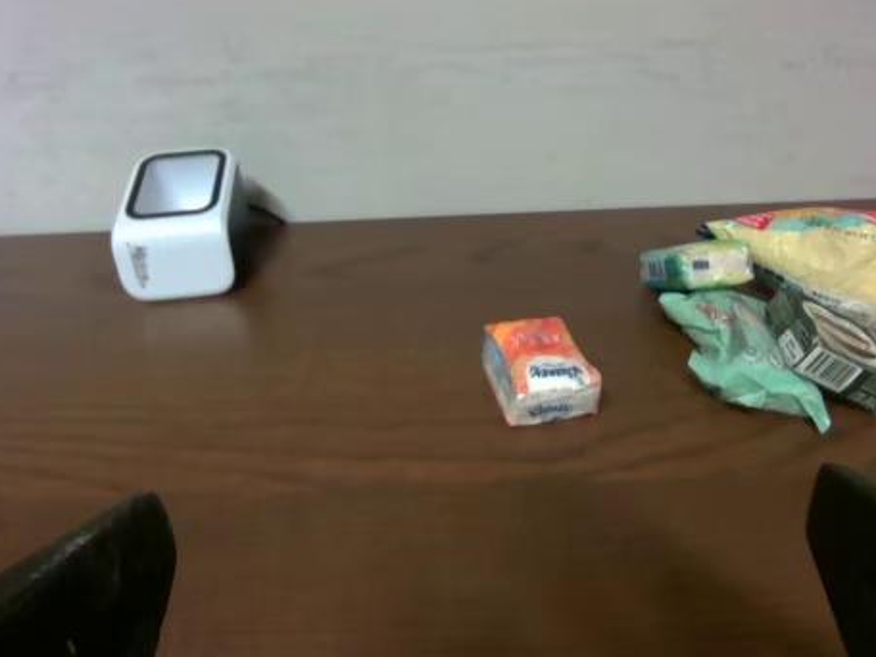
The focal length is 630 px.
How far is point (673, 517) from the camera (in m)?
0.30
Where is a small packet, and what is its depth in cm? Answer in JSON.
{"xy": [542, 375], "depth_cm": 35.2}
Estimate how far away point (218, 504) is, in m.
0.32
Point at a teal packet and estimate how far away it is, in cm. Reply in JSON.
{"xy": [738, 365], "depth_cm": 36.2}
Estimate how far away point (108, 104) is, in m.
0.55
